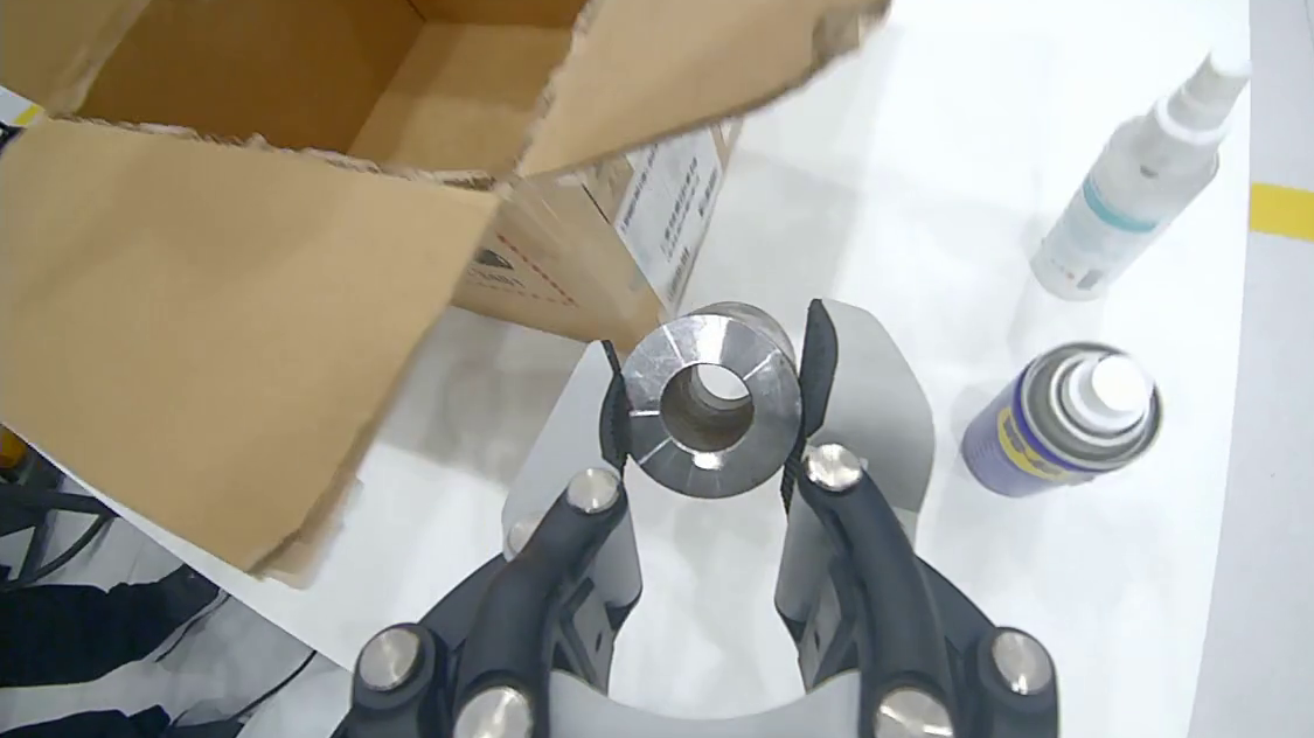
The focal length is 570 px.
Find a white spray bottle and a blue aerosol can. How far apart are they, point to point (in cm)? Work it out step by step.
White spray bottle: pixel (1139, 194), depth ~ 20.8 cm
Blue aerosol can: pixel (1065, 423), depth ~ 17.7 cm
Gap in the image plane ~ 9.6 cm
Depth gap = 20.8 - 17.7 = 3.1 cm
Total distance = sqrt(gap in the image plane**2 + depth gap**2) = sqrt(9.6**2 + 3.1**2) = 10.1 cm
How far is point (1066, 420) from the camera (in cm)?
17.7
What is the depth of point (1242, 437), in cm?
76.6
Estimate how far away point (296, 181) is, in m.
0.187
